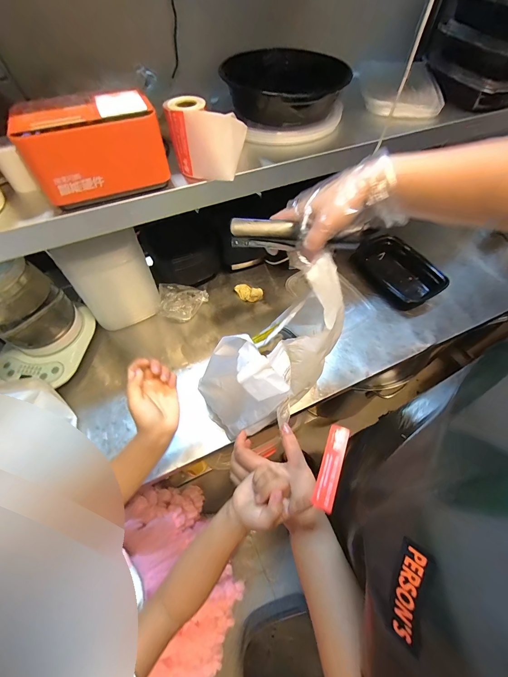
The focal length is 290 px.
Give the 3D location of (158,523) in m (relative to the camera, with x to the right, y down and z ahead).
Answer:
(-0.182, 0.352, 0.543)

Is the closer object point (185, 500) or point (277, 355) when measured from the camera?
point (277, 355)

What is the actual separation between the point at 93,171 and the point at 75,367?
37.3cm

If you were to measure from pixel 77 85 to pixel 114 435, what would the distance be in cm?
60.8

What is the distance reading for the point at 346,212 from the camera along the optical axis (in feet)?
1.04

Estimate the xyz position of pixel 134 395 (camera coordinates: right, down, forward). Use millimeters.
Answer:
(-137, 65, 328)

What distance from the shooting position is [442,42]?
57.1 cm

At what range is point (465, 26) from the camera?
53.0 centimetres

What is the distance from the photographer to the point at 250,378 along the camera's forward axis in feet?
0.98

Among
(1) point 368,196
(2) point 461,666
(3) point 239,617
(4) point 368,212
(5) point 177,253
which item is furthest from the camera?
(3) point 239,617

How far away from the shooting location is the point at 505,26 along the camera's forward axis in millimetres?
504

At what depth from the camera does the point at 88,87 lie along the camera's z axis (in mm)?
492

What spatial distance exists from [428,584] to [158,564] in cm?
45.7

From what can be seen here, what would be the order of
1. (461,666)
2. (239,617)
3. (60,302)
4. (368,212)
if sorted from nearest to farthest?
(461,666) < (368,212) < (60,302) < (239,617)

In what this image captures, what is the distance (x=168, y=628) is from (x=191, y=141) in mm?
626

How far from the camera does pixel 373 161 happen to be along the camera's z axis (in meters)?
0.31

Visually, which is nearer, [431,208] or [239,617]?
[431,208]

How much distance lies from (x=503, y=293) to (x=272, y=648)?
1108 mm

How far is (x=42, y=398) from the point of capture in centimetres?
46.5

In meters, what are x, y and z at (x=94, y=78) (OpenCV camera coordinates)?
(-0.274, -0.446, 0.491)

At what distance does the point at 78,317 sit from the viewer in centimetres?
60.8

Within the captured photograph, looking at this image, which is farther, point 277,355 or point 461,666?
point 277,355

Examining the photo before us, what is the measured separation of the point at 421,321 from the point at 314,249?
44.5 centimetres
